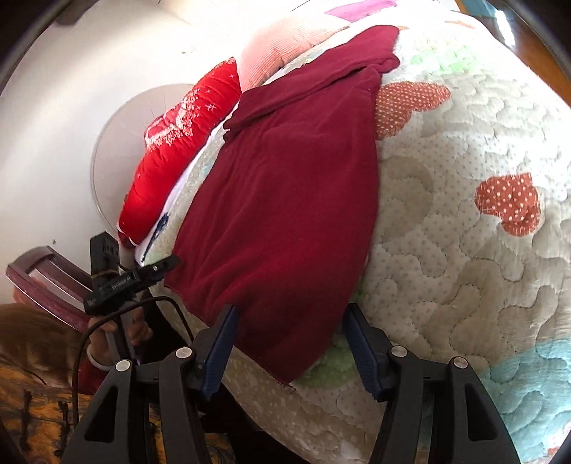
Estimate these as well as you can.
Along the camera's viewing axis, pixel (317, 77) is 0.240 meters out.
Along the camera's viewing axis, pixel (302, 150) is 0.183 meters out.
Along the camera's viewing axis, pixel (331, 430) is 0.085 meters out.
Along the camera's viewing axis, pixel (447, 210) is 0.091 meters out.
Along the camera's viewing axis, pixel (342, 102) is 0.170 meters out.
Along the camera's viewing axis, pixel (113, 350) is 0.228 meters out.
